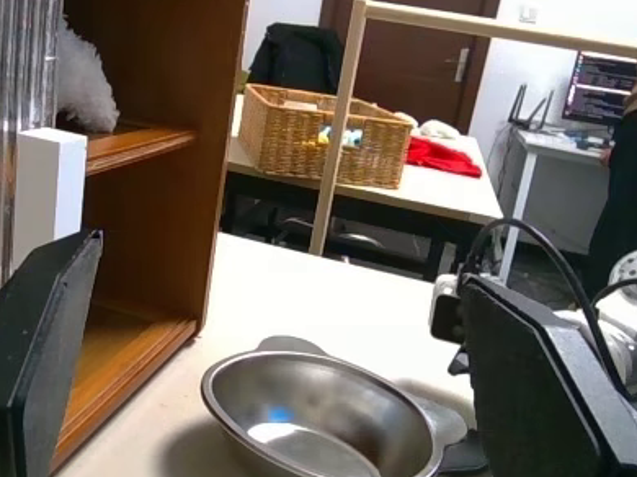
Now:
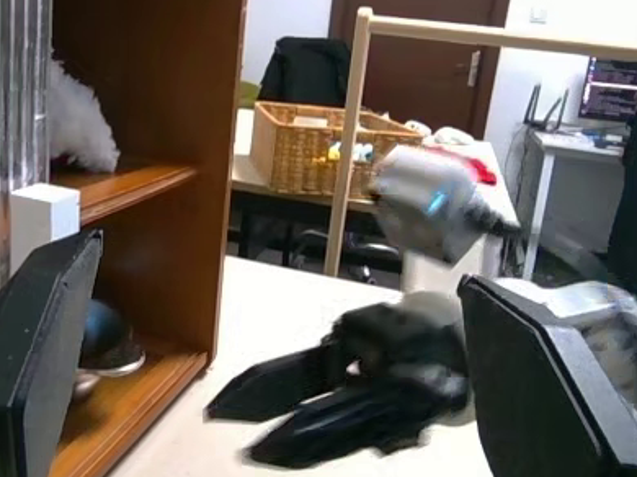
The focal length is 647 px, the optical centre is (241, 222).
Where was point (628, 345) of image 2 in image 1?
moved
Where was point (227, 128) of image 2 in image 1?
[228, 93]
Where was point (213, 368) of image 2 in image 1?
[201, 336]
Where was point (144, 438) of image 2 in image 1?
[132, 402]
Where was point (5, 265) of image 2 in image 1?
[9, 207]
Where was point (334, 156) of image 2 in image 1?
[323, 140]
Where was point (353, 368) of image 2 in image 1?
moved
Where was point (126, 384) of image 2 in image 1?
[116, 346]
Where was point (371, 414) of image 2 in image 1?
moved
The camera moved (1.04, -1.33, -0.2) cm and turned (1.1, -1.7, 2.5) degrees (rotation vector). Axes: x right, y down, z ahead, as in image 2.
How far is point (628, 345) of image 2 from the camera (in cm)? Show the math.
In image 1: it moved, so can't triangulate
Depth by eye: about 30.5 cm
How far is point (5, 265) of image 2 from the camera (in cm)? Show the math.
In image 1: (9, 207)
Lens distortion: small
With the camera's turn undone = (9, 207) rotated by (-1.1, 1.7, -2.5) degrees = (30, 229)
Parallax in y = 229 - 265 = -36 px
Pixels from centre = 229 - 222 = 7 px
Depth = (focal length * move down - pixels from centre * move ahead) / parallax = (647 * (-1.33) - 7 * (-0.2)) / (-36) = (-860.51 - (-1.4)) / (-36) = -859.11 / (-36) = 23.9 cm
